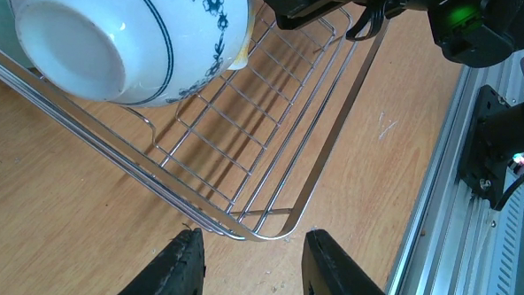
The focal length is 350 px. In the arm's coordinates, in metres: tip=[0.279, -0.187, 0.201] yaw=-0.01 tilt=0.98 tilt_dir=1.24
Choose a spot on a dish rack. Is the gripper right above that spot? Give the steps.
Dish rack: at (221, 155)
Going straight down, the gripper lands at: (144, 276)
Gap right in the image: about 0.055 m
Gap up in the image: about 0.105 m
Image right, in the arm's axes = (cos(yaw), sin(yaw)) = (cos(-0.01), sin(-0.01)) = (1.000, -0.010)
Image up, in the arm's axes = (-sin(yaw), cos(yaw)) = (0.010, 1.000)
Move = gap right * image right + gap up * image up = 0.055 * (1.000, -0.010) + 0.105 * (0.010, 1.000) = (0.056, 0.104) m
Goal = tip + move = (0.279, -0.187) + (0.056, 0.104) = (0.335, -0.083) m
Distance to move = sqrt(0.056^2 + 0.104^2) = 0.118 m
Lined up (within 0.02 m)? 0.118 >= 0.02, so no
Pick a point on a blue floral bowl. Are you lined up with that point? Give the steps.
Blue floral bowl: at (128, 4)
Going straight down, the gripper lands at: (144, 276)
Gap right in the image: about -0.045 m
Gap up in the image: about 0.081 m
Image right, in the arm's axes = (cos(yaw), sin(yaw)) = (cos(-0.01), sin(-0.01)) = (1.000, -0.010)
Image up, in the arm's axes = (-sin(yaw), cos(yaw)) = (0.010, 1.000)
Move = gap right * image right + gap up * image up = -0.045 * (1.000, -0.010) + 0.081 * (0.010, 1.000) = (-0.044, 0.081) m
Goal = tip + move = (0.279, -0.187) + (-0.044, 0.081) = (0.235, -0.106) m
Distance to move = sqrt((-0.044)^2 + 0.081^2) = 0.092 m
Lined up (within 0.02 m)? 0.092 >= 0.02, so no
